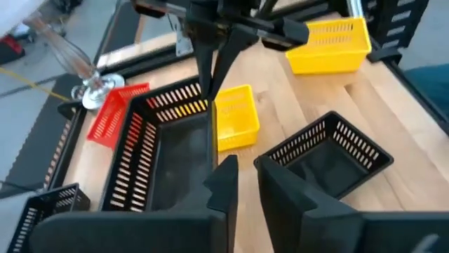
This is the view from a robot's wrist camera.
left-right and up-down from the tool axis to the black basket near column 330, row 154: right 16.0 centimetres, down 11.2 centimetres
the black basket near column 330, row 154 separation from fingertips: 31.1 centimetres
